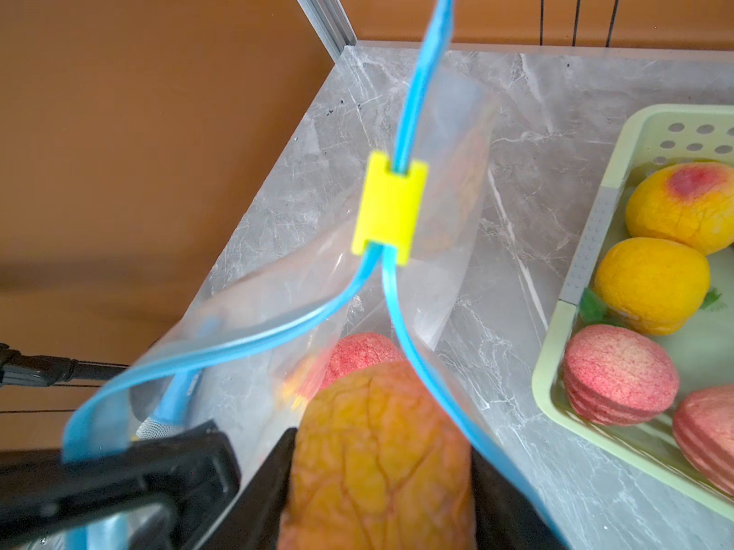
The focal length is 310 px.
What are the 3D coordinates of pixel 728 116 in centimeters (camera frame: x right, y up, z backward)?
(22.7, 9.3, -17.9)

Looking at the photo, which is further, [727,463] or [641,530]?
[641,530]

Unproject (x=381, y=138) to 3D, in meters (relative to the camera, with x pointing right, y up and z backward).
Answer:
(0.021, 0.175, -0.419)

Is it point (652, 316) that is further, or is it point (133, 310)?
point (133, 310)

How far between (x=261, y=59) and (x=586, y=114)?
45.6cm

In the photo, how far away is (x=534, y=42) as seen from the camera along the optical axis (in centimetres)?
37.6

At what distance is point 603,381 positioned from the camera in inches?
7.26

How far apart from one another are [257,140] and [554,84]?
437mm

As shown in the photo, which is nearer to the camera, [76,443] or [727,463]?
[76,443]

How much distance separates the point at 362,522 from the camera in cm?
6.8

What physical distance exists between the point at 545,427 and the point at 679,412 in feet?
0.278

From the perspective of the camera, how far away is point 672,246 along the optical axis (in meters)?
0.191

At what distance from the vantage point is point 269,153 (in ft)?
1.796

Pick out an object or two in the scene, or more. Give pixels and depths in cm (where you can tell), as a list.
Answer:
- far-edge basket (572,294): 18.7 cm
- yellow slider (389,210)
- peach (381,429): 7.7 cm
- zip-top bag (286,294)

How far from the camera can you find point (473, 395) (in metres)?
0.271

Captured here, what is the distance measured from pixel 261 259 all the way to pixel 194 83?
24.1cm

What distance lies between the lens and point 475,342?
0.284 m

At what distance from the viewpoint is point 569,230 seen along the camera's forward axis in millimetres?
274
